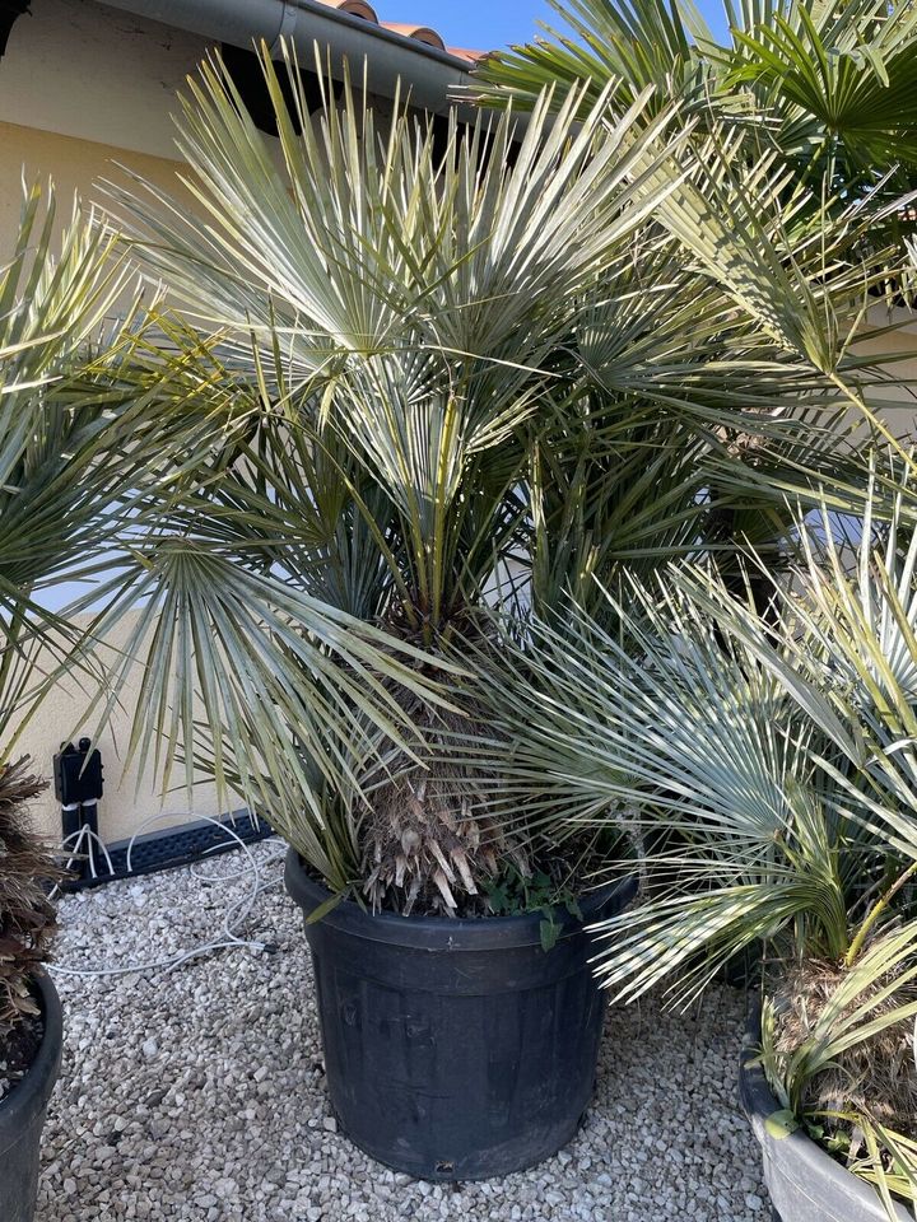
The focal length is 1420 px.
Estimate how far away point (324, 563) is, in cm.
272.5
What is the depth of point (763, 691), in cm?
230.5
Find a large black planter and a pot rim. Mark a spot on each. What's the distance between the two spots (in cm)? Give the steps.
Large black planter: at (456, 1031), depth ~ 258.8 cm
Pot rim: at (450, 924), depth ~ 253.9 cm
Difference in the image plane ~ 20.7 cm
Depth difference = 258.8 - 253.9 = 4.9 cm
Total distance = sqrt(difference in the image plane**2 + depth difference**2) = sqrt(20.7**2 + 4.9**2) = 21.3 cm
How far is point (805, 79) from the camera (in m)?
2.53
